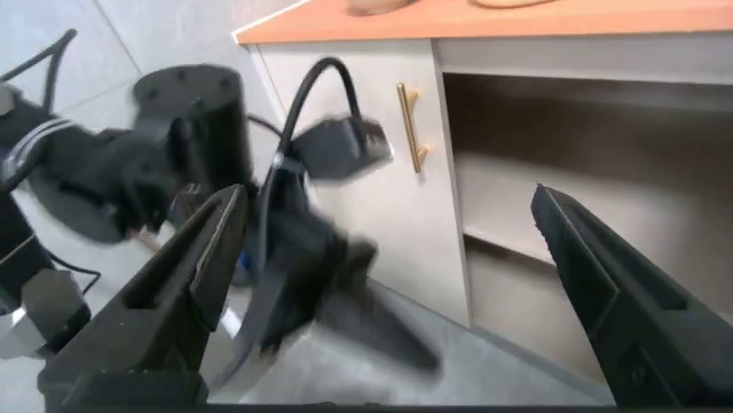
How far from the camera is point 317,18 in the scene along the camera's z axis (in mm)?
587

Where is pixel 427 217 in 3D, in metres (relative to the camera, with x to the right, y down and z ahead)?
(0.106, 0.019, 0.650)

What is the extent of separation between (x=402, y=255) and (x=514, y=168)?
28.8 cm

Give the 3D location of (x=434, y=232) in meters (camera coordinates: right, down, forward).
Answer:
(0.121, 0.046, 0.667)

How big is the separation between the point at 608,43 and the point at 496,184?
395 mm

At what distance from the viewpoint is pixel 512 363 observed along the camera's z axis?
88.4 centimetres

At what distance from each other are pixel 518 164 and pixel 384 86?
35.0 cm

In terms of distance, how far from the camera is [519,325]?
799mm

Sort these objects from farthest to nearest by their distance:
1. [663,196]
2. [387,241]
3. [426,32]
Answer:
[387,241]
[663,196]
[426,32]

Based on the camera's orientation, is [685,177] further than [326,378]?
No

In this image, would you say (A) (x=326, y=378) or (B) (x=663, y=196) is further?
(A) (x=326, y=378)

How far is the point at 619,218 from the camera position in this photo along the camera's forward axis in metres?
0.58

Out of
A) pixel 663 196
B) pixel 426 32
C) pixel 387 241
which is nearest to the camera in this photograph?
pixel 426 32

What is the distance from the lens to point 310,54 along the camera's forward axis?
58.1 cm

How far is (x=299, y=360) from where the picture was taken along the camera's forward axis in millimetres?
1056

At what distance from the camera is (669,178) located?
24.12 inches

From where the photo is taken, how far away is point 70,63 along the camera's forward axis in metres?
0.53

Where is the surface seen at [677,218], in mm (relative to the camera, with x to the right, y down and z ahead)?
(459, 18, 549)

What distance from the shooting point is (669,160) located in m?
0.64

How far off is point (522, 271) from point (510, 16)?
0.65 metres

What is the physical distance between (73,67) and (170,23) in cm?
15.4

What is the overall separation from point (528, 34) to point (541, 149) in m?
0.44

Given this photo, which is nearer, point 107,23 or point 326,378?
point 107,23
